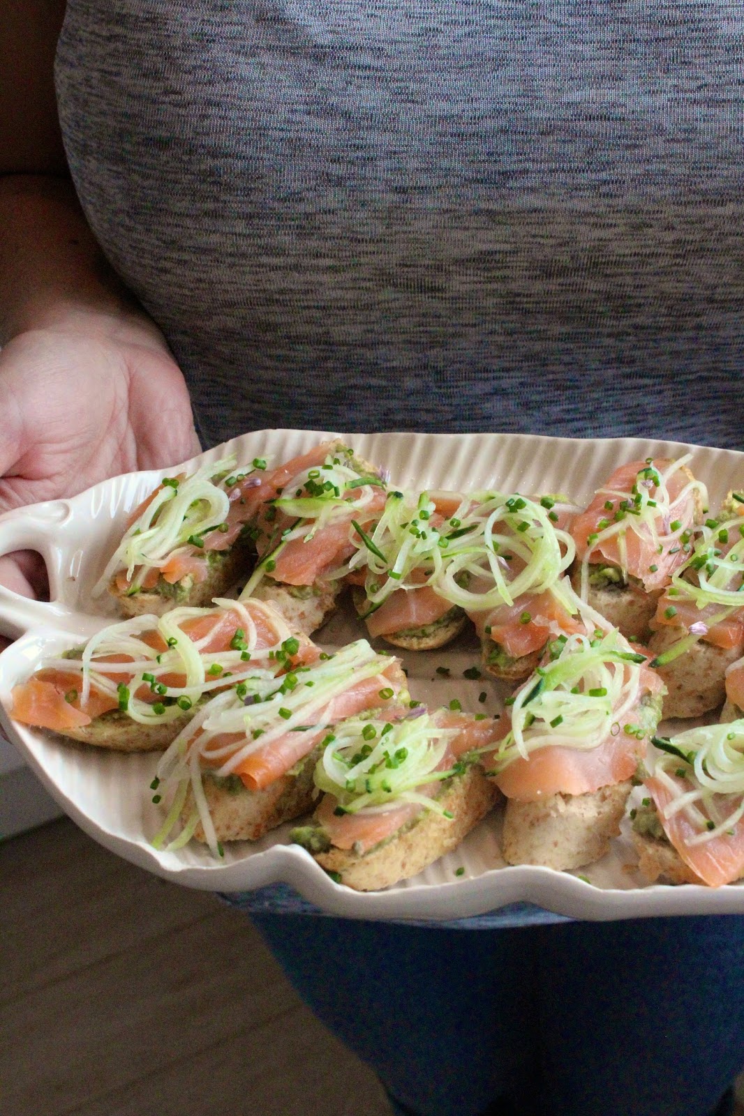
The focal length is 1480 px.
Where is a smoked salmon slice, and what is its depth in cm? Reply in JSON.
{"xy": [405, 812], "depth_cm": 50.0}
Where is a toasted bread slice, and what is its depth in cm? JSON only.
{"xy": [414, 836], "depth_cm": 49.6}
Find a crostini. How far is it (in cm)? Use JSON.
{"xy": [155, 674], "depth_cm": 55.1}
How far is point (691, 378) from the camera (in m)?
0.64
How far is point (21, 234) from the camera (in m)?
0.68
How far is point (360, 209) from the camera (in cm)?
59.7
